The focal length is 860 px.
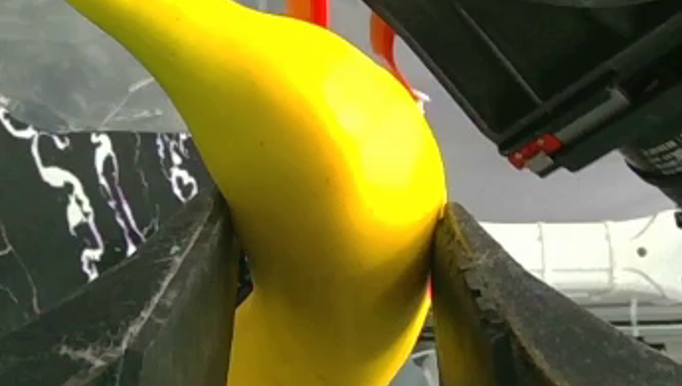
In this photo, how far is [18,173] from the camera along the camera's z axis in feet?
1.58

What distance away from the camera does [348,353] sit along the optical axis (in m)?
0.14

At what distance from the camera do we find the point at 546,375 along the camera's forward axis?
2.75 inches

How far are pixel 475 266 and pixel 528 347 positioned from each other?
1.03 inches

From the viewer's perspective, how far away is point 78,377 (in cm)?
6.9

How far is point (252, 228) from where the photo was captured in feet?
0.44

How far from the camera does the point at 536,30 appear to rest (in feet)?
0.97

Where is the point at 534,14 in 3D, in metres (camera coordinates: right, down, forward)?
(0.067, -0.062, 0.291)

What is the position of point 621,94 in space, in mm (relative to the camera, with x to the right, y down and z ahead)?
(96, -34, 290)

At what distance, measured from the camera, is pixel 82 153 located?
0.53m

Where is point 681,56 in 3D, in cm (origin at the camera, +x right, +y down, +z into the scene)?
(11.4, -4.6, 28.3)

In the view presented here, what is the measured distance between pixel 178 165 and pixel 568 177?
42.8cm

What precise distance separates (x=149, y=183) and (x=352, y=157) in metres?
0.48

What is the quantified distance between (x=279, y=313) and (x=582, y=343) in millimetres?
71

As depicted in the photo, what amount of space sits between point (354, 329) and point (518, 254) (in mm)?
503

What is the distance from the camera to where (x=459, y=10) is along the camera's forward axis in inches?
11.73

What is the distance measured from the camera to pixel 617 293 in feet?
1.98
